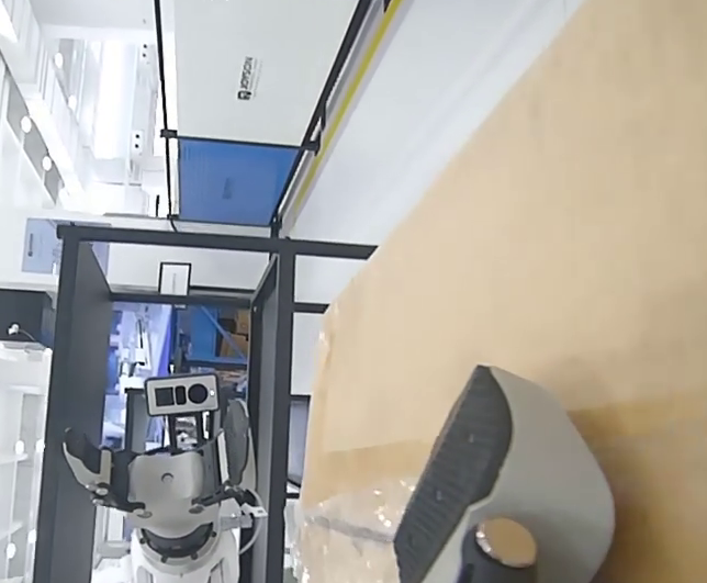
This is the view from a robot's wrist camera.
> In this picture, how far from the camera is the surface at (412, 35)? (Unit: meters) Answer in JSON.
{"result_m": 2.20}
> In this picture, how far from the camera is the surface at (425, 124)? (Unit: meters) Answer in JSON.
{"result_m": 2.02}
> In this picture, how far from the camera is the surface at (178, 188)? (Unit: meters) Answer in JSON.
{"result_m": 3.33}
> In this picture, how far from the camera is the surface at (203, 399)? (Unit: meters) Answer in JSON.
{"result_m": 0.43}
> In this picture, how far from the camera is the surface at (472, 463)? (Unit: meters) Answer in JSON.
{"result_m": 0.09}
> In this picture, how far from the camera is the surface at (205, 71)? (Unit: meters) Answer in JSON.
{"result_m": 2.51}
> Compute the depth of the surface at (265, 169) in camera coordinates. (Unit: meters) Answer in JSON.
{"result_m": 3.26}
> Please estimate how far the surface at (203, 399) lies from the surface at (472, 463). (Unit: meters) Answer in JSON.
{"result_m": 0.38}
